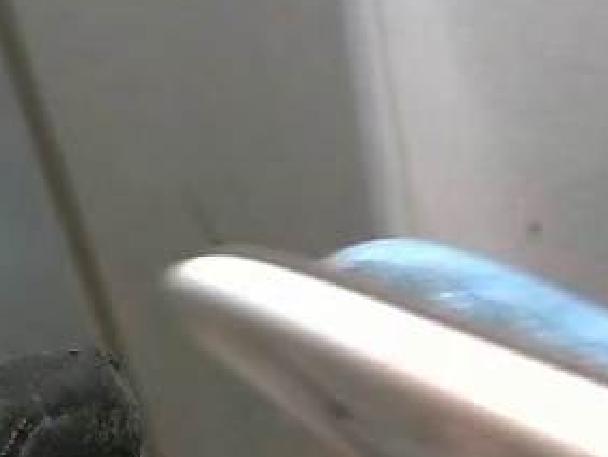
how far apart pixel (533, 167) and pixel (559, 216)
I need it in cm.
5.5
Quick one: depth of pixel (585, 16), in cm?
72.4
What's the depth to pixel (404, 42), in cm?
83.9
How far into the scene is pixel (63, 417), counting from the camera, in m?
0.080
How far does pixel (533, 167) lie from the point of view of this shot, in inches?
32.4
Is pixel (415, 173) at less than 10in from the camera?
no
